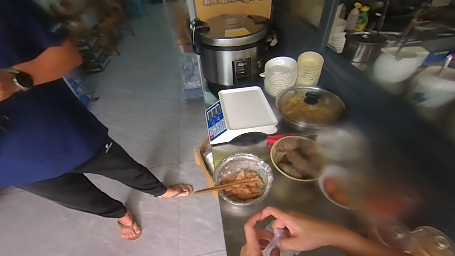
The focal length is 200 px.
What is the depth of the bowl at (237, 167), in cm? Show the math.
Edges: (213, 177), (273, 177)
Actual span ~ 21.7 cm
Span in the image = 273 - 213 = 60 px
Distance = focal length * actual span / span in the image = 200 * 21.7 / 60 = 72.3 cm
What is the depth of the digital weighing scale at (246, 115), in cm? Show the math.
Edges: (206, 124), (273, 112)
Actual span ~ 32.5 cm
Span in the image = sqrt((273 - 206)**2 + (124 - 112)**2) = 68 px
Distance = focal length * actual span / span in the image = 200 * 32.5 / 68 = 95.6 cm
